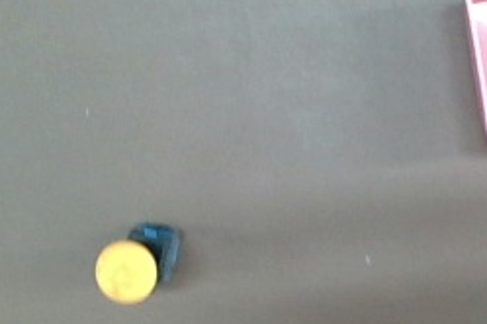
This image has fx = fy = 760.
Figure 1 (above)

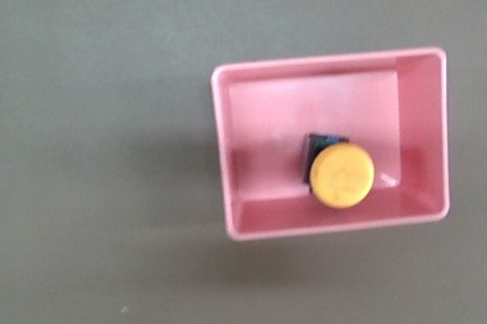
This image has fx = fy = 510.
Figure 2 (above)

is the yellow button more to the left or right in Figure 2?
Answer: right
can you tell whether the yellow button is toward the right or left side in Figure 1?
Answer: left
